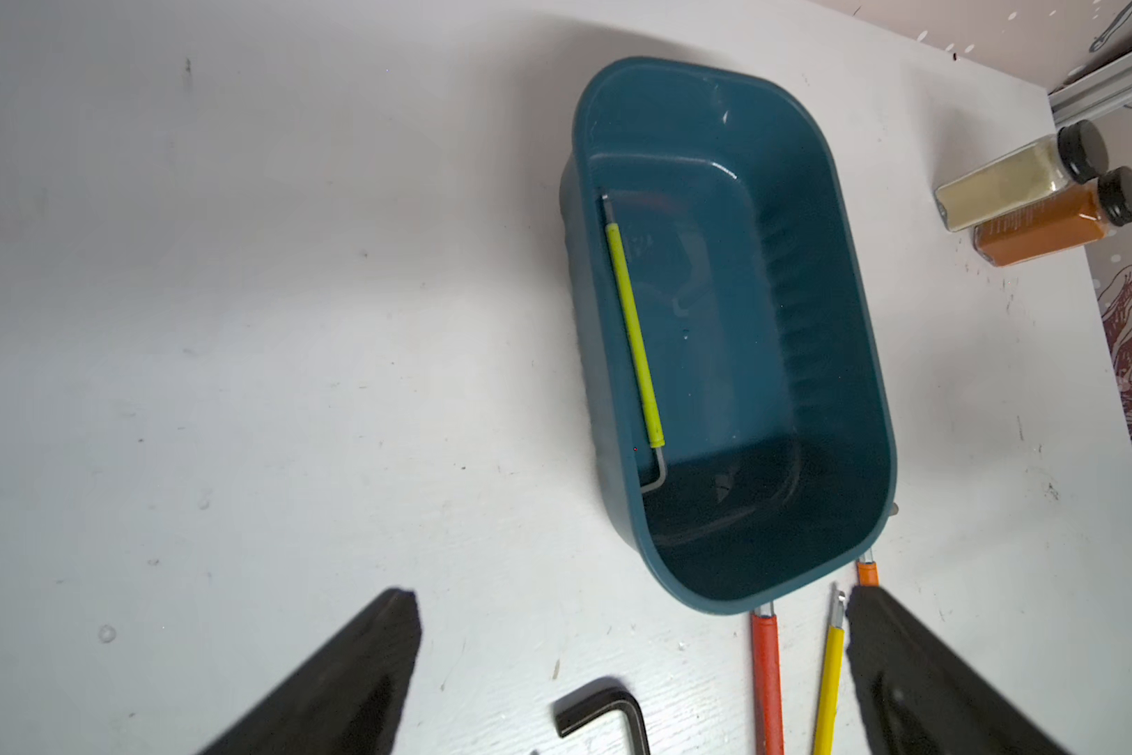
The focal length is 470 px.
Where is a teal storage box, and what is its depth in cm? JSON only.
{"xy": [706, 152], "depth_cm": 30.7}
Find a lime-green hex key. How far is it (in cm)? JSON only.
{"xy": [650, 410], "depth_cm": 26.0}
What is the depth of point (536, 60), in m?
0.28
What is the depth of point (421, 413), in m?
0.22
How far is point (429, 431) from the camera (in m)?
0.22
